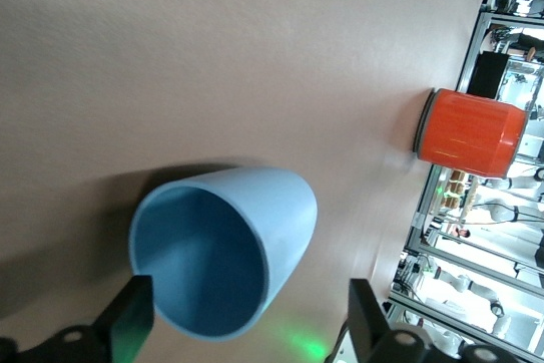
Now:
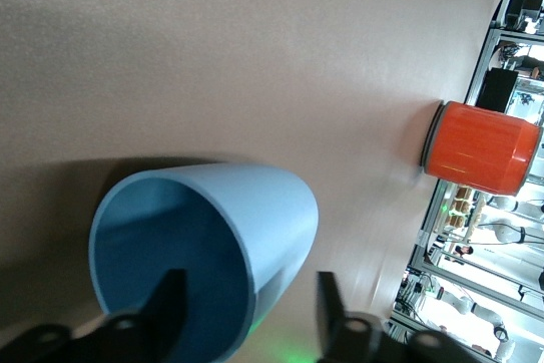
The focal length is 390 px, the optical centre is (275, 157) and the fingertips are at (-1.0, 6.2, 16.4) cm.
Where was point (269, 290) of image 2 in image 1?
[279, 274]
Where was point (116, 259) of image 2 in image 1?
[150, 253]
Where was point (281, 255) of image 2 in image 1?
[288, 245]
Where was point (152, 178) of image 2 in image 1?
[180, 187]
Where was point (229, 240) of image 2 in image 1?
[247, 236]
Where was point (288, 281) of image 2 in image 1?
[293, 267]
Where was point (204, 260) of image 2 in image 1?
[222, 250]
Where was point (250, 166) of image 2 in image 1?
[259, 170]
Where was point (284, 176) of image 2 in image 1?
[287, 177]
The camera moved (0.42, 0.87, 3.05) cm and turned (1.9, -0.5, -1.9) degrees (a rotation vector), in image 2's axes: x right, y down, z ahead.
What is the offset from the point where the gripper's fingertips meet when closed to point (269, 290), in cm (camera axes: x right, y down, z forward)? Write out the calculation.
Match in image 1: (279, 274)
Lens distortion: small
Corrected for the turn = (279, 274) rotated by (-1.9, 0.5, 1.9) degrees = (278, 288)
Disparity in x = 278 - 269 = 9 px, too small to triangulate
Depth ~ 15.0 cm
Right of the camera = (x - centre x) * depth / focal length = (269 - 275) * 15.0 / 390 = -0.2 cm
Down from the camera = (y - centre y) * depth / focal length = (290 - 157) * 15.0 / 390 = 5.1 cm
From the fingertips = (right, down, depth) - fingertips = (-0.2, 5.1, 15.0) - (-1.0, 6.2, 16.4) = (0.8, -1.1, -1.4) cm
Between the fingers? maybe
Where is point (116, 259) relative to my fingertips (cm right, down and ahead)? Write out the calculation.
Match in image 1: (150, 253)
Lens distortion: small
Corrected for the turn = (150, 253) rotated by (-1.9, 0.5, 1.9) degrees = (149, 262)
Disparity in x = 149 - 116 = 33 px
Pixels from centre = 149 - 275 = -126 px
Depth = (focal length * move right - pixels from centre * move ahead) / disparity = (390 * 0.42 - (-126) * 3.05) / 33 = (163.8 - (-384.3)) / 33 = 548.1 / 33 = 16.6 cm
Right of the camera = (x - centre x) * depth / focal length = (116 - 275) * 16.6 / 390 = -6.8 cm
Down from the camera = (y - centre y) * depth / focal length = (259 - 157) * 16.6 / 390 = 4.3 cm
From the fingertips = (right, down, depth) - fingertips = (-6.8, 4.3, 16.6) - (-1.0, 6.2, 16.4) = (-5.8, -1.9, 0.2) cm
Between the fingers? no
